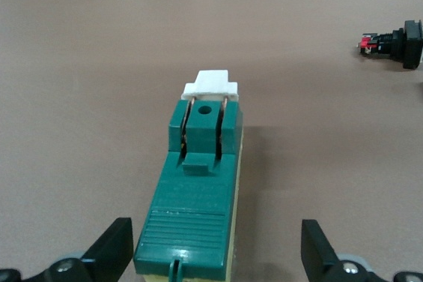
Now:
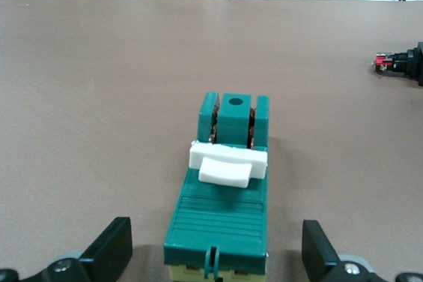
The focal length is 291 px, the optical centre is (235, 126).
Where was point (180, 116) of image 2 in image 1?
[161, 115]
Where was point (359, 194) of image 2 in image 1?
[328, 192]
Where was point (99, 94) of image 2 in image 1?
[84, 95]
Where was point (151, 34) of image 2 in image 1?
[136, 21]
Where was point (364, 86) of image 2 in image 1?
[347, 72]
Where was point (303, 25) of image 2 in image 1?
[292, 2]
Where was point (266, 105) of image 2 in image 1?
[235, 112]
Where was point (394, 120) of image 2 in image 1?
[373, 109]
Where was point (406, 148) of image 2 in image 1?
[380, 140]
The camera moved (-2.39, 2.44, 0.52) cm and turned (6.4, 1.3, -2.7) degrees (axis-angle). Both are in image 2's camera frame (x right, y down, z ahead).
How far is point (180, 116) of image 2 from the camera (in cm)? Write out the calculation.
Match in image 1: (161, 115)
Lens distortion: small
Corrected for the turn = (161, 115) rotated by (-6.4, -1.3, 2.7) degrees = (154, 144)
Shift in y = 144 - 116 = 28 px
Pixels from centre = 144 - 126 = 18 px
Depth = (focal length * move down - pixels from centre * move ahead) / shift = (291 * 2.44 - 18 * 0.52) / 28 = (710.04 - 9.36) / 28 = 700.68 / 28 = 25.0 cm
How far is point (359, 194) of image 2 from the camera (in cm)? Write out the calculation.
Match in image 1: (328, 192)
Lens distortion: small
Corrected for the turn = (328, 192) rotated by (-6.4, -1.3, 2.7) degrees = (320, 231)
Shift in x = 320 - 359 = -39 px
Pixels from centre = 320 - 235 = 85 px
Depth = (focal length * move right - pixels from centre * move ahead) / shift = (291 * (-2.39) - 85 * 0.52) / (-39) = (-695.49 - 44.2) / (-39) = -739.69 / (-39) = 19.0 cm
